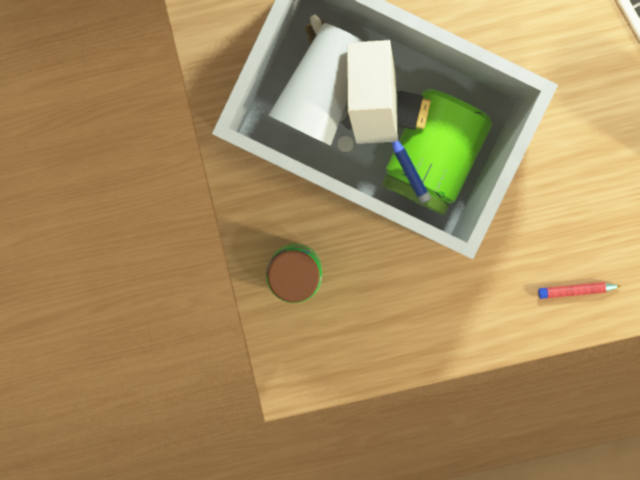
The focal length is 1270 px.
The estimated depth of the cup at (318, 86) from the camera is 1.34 m.
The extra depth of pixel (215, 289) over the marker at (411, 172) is 1.05 m.
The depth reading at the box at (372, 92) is 1.30 m.
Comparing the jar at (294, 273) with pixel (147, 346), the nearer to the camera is the jar at (294, 273).
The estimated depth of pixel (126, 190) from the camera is 2.42 m.
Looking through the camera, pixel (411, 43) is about 1.43 m away.
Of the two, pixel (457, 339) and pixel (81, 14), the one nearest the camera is pixel (457, 339).
